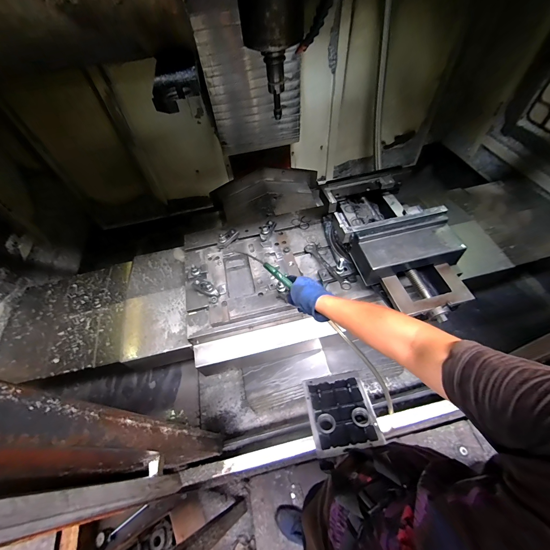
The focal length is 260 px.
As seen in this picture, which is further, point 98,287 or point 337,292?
point 98,287

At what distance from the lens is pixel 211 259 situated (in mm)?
983

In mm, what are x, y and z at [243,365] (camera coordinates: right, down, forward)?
(-126, 368, 1050)

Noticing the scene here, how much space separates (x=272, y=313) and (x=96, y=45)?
0.780m

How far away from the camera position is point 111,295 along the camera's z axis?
1018mm

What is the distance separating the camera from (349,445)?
755mm

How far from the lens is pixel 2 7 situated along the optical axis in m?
0.447

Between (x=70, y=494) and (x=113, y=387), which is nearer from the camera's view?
(x=70, y=494)

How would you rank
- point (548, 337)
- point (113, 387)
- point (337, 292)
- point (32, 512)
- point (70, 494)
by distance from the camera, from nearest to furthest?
point (32, 512), point (70, 494), point (548, 337), point (337, 292), point (113, 387)

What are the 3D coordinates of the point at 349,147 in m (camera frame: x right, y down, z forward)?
(0.437, -0.754, 1.527)

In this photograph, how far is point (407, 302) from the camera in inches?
28.40

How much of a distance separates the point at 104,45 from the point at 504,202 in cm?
157.3

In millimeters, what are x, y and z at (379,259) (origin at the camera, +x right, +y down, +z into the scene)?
(301, -45, 749)

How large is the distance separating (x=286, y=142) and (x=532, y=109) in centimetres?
106.7

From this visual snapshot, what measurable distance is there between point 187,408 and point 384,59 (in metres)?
1.731

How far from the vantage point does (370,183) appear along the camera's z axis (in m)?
0.927

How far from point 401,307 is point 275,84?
0.721m

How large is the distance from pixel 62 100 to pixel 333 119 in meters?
1.265

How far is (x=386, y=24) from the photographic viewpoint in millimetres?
1042

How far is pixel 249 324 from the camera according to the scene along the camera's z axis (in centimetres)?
87.1

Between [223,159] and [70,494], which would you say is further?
[223,159]

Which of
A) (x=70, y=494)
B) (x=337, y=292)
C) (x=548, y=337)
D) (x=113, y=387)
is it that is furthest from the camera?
(x=113, y=387)

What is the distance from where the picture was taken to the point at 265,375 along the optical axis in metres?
1.000
